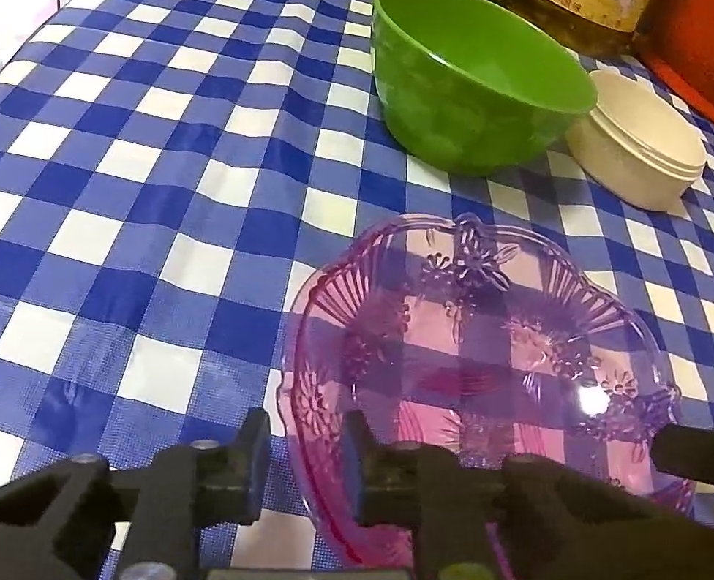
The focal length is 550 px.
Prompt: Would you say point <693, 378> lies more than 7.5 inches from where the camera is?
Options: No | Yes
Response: Yes

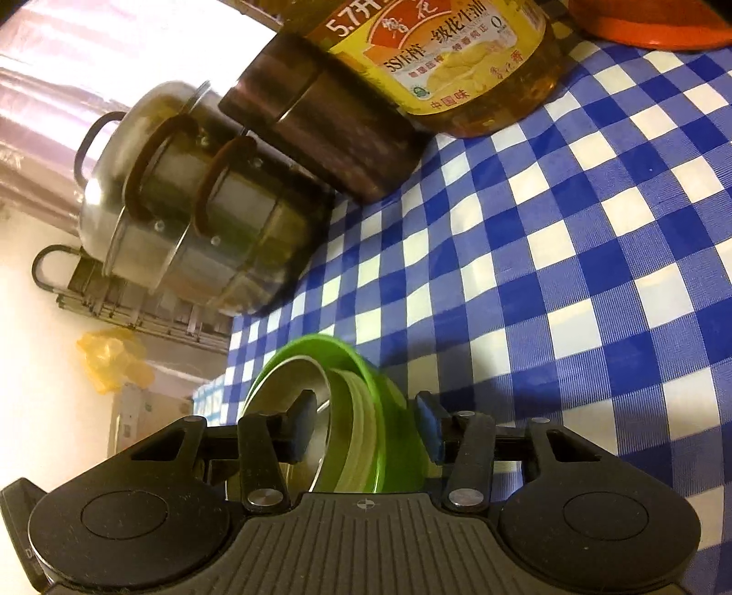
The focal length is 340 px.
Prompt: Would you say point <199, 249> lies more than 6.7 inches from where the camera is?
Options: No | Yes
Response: Yes

